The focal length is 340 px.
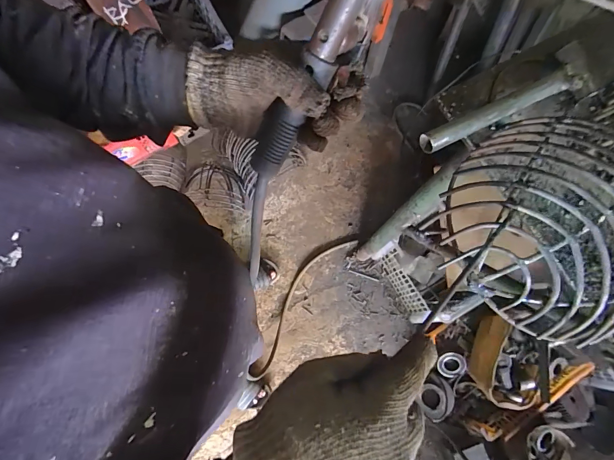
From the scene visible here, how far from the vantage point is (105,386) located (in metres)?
0.20

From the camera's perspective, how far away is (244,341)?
317 mm

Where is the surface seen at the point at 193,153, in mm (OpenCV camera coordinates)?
(-446, -303, 1355)

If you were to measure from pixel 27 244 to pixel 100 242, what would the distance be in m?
0.04

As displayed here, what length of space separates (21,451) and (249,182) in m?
1.14

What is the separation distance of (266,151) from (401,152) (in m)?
1.22

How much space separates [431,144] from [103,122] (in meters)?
0.33

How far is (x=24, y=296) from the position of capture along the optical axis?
0.539ft

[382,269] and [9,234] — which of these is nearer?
[9,234]

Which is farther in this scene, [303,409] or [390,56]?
[390,56]

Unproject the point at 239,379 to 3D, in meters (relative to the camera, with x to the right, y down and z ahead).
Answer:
(-0.062, 0.138, 0.318)

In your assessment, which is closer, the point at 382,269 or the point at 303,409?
the point at 303,409

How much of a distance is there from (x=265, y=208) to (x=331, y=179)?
0.29 meters

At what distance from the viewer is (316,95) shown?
0.27 m

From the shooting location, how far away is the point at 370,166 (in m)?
1.48

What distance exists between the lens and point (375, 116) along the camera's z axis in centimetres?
146.3

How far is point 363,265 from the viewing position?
49.93 inches

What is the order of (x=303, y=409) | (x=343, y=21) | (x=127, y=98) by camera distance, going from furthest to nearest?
1. (x=127, y=98)
2. (x=343, y=21)
3. (x=303, y=409)

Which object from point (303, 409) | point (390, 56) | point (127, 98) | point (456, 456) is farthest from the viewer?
point (390, 56)

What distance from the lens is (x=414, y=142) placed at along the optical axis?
142.5cm

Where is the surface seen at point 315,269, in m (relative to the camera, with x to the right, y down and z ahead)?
(0.030, 0.144, 1.264)

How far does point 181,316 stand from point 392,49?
5.860ft

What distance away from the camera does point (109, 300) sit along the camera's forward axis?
193 mm
